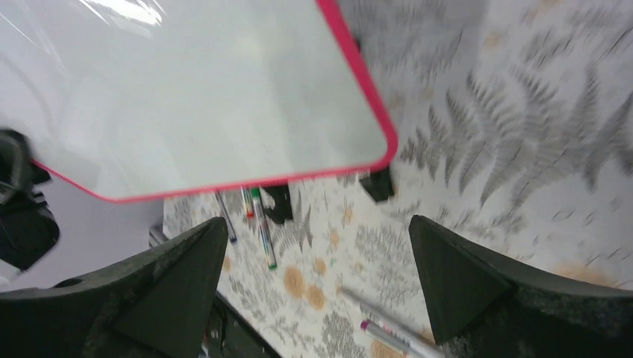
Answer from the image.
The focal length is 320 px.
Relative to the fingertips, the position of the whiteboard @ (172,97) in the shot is higher.
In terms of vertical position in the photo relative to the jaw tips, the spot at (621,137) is further up.
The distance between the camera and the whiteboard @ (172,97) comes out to 0.196 m.
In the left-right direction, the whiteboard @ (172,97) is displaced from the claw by 0.089 m to the left.
